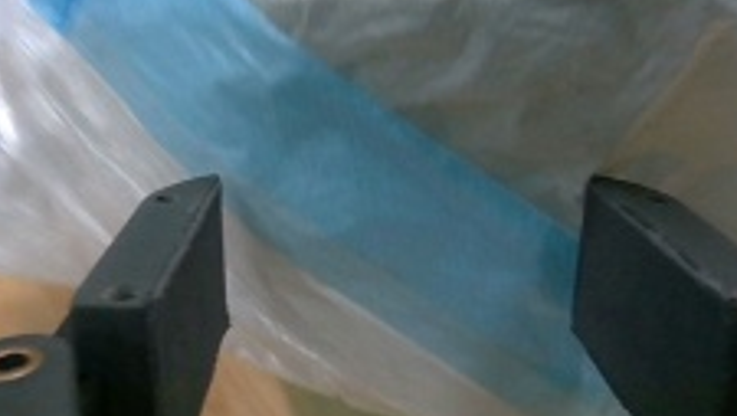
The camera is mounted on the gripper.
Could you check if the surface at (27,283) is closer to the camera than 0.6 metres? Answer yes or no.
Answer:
yes
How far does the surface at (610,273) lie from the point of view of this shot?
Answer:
8.9 centimetres
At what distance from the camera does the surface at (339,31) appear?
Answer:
9.4 centimetres
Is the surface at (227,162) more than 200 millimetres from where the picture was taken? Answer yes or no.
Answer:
no
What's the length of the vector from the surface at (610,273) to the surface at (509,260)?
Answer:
1.6 centimetres
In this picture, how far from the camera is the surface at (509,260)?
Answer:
10.1 centimetres
